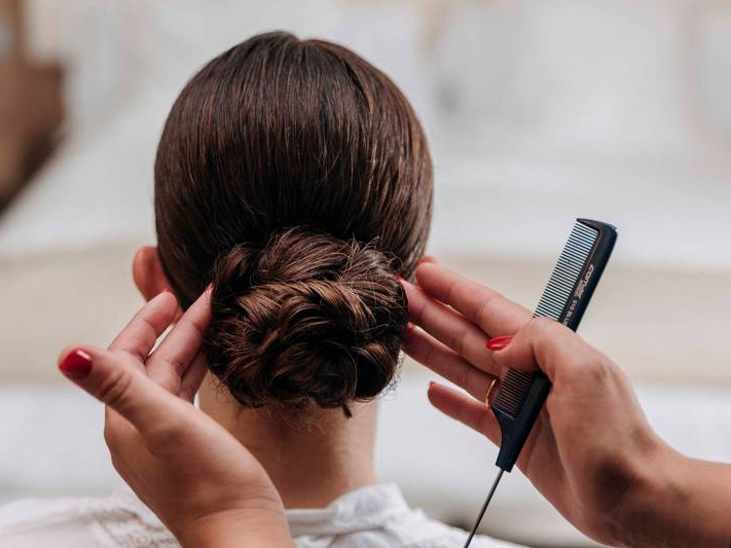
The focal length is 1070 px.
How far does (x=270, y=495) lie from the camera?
27.0 inches

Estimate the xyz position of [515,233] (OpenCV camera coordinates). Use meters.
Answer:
(0.32, -0.08, 2.25)

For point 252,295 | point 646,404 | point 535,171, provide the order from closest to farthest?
point 252,295 → point 646,404 → point 535,171

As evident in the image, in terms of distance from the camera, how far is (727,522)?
29.3 inches

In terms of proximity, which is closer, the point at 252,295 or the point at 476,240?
the point at 252,295

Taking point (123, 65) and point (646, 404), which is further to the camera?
point (123, 65)

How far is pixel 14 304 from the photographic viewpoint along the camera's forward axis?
1829 millimetres

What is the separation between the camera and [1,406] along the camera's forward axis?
1.73 metres

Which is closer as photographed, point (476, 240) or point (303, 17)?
point (476, 240)

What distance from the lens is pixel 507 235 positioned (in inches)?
87.9

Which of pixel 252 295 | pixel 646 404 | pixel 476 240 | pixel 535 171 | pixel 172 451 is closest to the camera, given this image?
pixel 172 451

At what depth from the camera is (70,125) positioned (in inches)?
131

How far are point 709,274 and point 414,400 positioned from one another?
68cm

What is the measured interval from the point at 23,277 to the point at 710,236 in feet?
4.59

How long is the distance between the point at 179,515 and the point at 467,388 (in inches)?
12.2

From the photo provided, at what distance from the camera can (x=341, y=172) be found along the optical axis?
87 cm

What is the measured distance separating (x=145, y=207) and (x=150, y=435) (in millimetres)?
1738

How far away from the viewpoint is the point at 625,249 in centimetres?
220

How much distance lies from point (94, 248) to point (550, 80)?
151 centimetres

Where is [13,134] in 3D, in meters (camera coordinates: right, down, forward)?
(-1.17, -0.46, 3.53)

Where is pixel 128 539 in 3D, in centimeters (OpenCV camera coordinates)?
(-20, 23, 90)

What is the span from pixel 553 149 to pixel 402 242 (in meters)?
2.10

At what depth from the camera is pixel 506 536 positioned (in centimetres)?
187
